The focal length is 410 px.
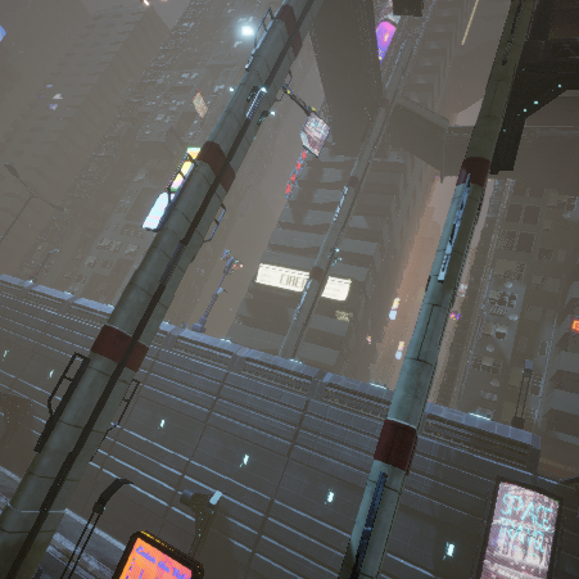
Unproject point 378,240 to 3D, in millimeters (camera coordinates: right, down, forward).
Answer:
(9231, -4991, 43804)

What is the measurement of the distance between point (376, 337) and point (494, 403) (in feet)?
66.4

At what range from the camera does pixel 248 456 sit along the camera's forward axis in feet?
79.0

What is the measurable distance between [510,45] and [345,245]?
2808cm

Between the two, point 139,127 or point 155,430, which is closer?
point 155,430

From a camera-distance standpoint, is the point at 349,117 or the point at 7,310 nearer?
the point at 7,310

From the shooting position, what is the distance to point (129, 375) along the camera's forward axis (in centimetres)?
1582

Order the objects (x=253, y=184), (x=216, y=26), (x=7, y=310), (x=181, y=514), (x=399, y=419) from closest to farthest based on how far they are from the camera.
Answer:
1. (x=399, y=419)
2. (x=181, y=514)
3. (x=7, y=310)
4. (x=253, y=184)
5. (x=216, y=26)

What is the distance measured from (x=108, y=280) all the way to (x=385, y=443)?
54772mm

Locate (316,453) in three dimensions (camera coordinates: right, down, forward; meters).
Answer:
(1.52, 9.44, 22.98)

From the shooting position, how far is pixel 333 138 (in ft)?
153

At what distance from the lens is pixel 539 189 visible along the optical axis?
39316 millimetres

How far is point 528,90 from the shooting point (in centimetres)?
1574

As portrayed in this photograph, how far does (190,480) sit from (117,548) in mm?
5423

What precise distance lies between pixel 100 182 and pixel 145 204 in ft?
26.9

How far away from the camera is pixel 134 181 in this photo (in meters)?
63.7

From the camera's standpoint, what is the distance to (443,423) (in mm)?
22399

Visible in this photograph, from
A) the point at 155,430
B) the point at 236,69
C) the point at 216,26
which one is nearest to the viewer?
the point at 155,430

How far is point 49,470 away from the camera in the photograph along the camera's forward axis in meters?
13.3

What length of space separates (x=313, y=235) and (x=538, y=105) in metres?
30.2

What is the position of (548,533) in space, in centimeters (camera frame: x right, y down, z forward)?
(1178, 1113, 1835)

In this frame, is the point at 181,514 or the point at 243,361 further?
the point at 243,361

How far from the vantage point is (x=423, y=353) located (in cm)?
1130
